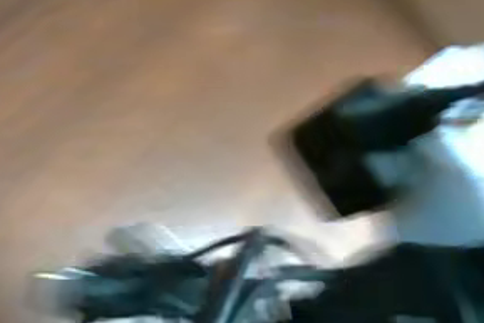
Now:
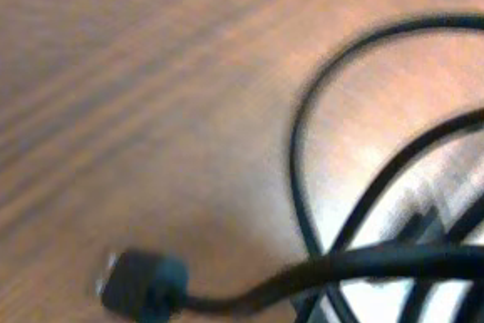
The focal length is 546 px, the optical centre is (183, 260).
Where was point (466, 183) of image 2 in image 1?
[182, 211]
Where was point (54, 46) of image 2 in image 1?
out of view
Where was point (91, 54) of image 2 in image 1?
out of view
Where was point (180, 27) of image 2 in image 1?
out of view
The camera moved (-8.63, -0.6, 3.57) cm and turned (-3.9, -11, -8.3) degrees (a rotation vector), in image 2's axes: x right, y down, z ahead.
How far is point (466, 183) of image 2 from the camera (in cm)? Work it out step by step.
Same point in image 1: (182, 211)
Lens distortion: small
Without the rotation = (182, 211) rotated by (3.9, 11, 8.3) degrees = (298, 180)
Parallax in x = 298 − 466 = -168 px
Pixels from centre = 298 − 183 = 115 px
Depth = (focal length × move right − pixels from centre × move ahead) ÷ parallax = (546 × (-8.63) − 115 × 3.57) ÷ (-168) = (-4711.98 − 410.55) ÷ (-168) = -5122.53 ÷ (-168) = 30.5 cm
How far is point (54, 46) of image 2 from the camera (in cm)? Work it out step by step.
Same point in image 1: out of view, so can't triangulate
Depth ≈ 21.0 cm
